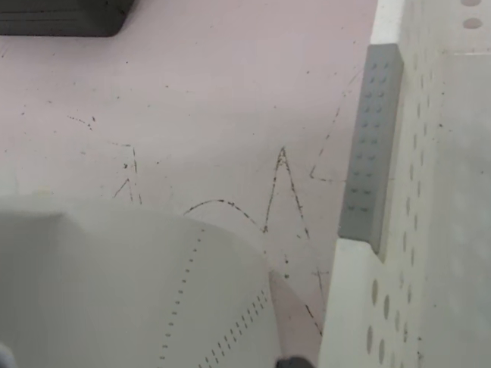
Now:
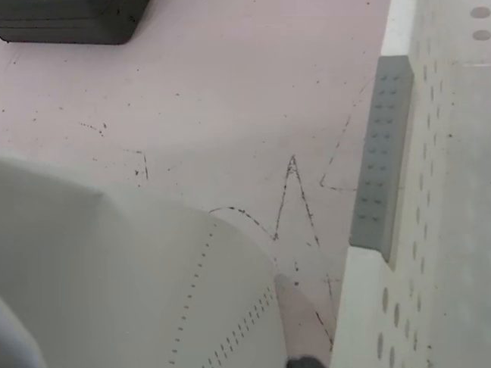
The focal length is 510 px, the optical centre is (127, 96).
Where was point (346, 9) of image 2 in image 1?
out of view
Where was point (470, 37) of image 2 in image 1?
[461, 25]
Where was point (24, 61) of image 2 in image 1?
[12, 55]
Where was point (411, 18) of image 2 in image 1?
[400, 7]
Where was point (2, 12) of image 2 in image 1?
out of view
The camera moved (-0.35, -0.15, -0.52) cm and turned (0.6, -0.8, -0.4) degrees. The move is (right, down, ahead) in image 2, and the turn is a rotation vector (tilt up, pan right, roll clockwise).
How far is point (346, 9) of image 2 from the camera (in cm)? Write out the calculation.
Same point in image 1: out of view, so can't triangulate
Depth by eye ≈ 34.8 cm
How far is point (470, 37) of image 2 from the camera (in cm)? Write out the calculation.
Same point in image 1: (461, 25)
Lens distortion: small, but non-square pixels can throw off triangulation
Depth by eye ≈ 26.5 cm
